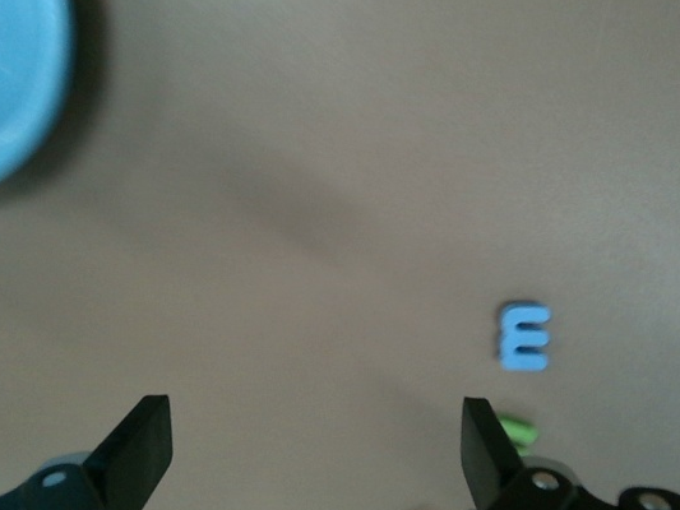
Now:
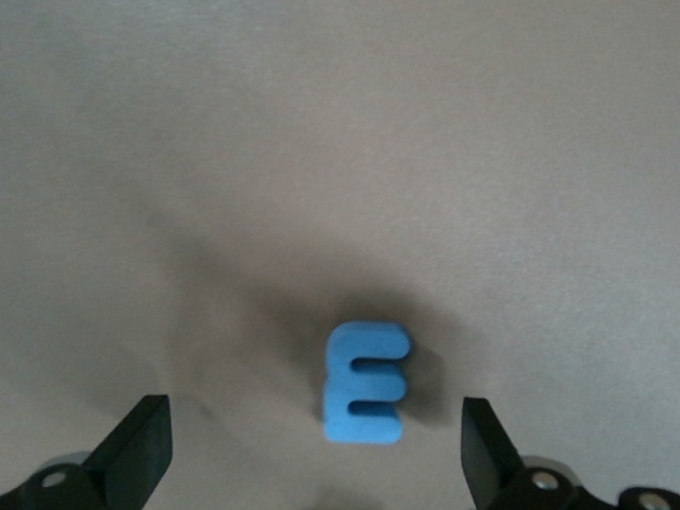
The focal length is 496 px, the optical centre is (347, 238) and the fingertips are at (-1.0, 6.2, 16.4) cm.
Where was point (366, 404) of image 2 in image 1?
[525, 348]
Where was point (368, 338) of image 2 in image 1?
[524, 311]
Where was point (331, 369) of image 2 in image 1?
[504, 329]
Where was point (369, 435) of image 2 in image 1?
[528, 365]
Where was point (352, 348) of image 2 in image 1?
[516, 317]
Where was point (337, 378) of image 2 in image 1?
[508, 334]
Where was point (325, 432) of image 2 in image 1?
[502, 365]
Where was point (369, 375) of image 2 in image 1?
[526, 332]
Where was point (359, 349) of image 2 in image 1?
[520, 318]
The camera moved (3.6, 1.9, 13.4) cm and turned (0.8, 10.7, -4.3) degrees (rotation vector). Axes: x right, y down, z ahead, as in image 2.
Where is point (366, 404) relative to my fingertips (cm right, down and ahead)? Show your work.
Same point in image 1: (525, 348)
Lens distortion: small
With the camera's turn undone = (525, 348) rotated by (-0.8, -10.7, 4.3) degrees = (418, 359)
Parallax in x = 418 − 366 = 52 px
Pixels from centre = 418 − 347 = 71 px
Depth = (focal length × move right − pixels from centre × move ahead) / parallax = (496 × 3.6 − 71 × 13.4) / 52 = (1785.6 − 951.4) / 52 = 834.2 / 52 = 16.0 cm
Right of the camera = (x − centre x) × depth / focal length = (366 − 347) × 16.0 / 496 = 0.6 cm
Down from the camera = (y − centre y) × depth / focal length = (404 − 238) × 16.0 / 496 = 5.4 cm
Offset = (right, down, depth) − fingertips = (0.6, 5.4, 16.0) − (-1.0, 6.2, 16.4) = (1.6, -0.8, -0.4) cm
Is that point where the fingertips would close? yes
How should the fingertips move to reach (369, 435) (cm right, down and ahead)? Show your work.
Same point in image 1: (528, 365)
Lens distortion: small
With the camera's turn undone = (528, 365) rotated by (-0.8, -10.7, 4.3) degrees = (420, 376)
Parallax in y = 376 − 435 = -59 px
Pixels from centre = 376 − 238 = 138 px
Depth = (focal length × move down − pixels from centre × move ahead) / parallax = (496 × 1.9 − 138 × 13.4) / (-59) = (942.4 − 1849.2) / (-59) = -906.8 / (-59) = 15.4 cm
Right of the camera = (x − centre x) × depth / focal length = (369 − 347) × 15.4 / 496 = 0.7 cm
Down from the camera = (y − centre y) × depth / focal length = (435 − 238) × 15.4 / 496 = 6.1 cm
Offset = (right, down, depth) − fingertips = (0.7, 6.1, 15.4) − (-1.0, 6.2, 16.4) = (1.7, -0.1, -1.0) cm
Is that point where the fingertips would close? yes
